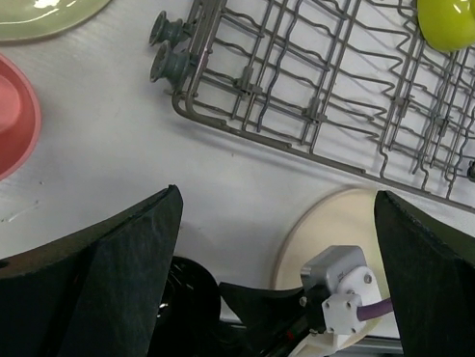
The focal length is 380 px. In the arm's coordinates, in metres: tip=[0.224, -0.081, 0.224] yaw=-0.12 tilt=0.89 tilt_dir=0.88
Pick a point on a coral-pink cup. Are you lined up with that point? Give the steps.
Coral-pink cup: pixel (11, 102)
Spot straight below the gripper: (150, 135)
Gap right in the image: about -0.096 m
Gap up in the image: about 0.030 m
Image right, in the arm's axes = (cos(yaw), sin(yaw)) = (cos(-0.12), sin(-0.12)) = (0.993, -0.120)
Image up, in the arm's axes = (-sin(yaw), cos(yaw)) = (0.120, 0.993)
Move = gap right * image right + gap up * image up = -0.096 * (0.993, -0.120) + 0.030 * (0.120, 0.993) = (-0.092, 0.041) m
New position = tip + move = (0.224, -0.081) + (-0.092, 0.041) = (0.132, -0.040) m
Distance to move = sqrt((-0.092)^2 + 0.041^2) = 0.101 m
Lined up (within 0.02 m)? 0.101 >= 0.02, so no
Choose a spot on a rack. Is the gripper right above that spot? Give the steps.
Rack: pixel (300, 56)
Spot straight below the gripper: (150, 135)
Gap right in the image: about 0.148 m
Gap up in the image: about 0.072 m
Image right, in the arm's axes = (cos(yaw), sin(yaw)) = (cos(-0.12), sin(-0.12)) = (0.993, -0.120)
Image up, in the arm's axes = (-sin(yaw), cos(yaw)) = (0.120, 0.993)
Move = gap right * image right + gap up * image up = 0.148 * (0.993, -0.120) + 0.072 * (0.120, 0.993) = (0.156, 0.054) m
New position = tip + move = (0.224, -0.081) + (0.156, 0.054) = (0.380, -0.027) m
Distance to move = sqrt(0.156^2 + 0.054^2) = 0.165 m
Lined up (within 0.02 m)? 0.165 >= 0.02, so no
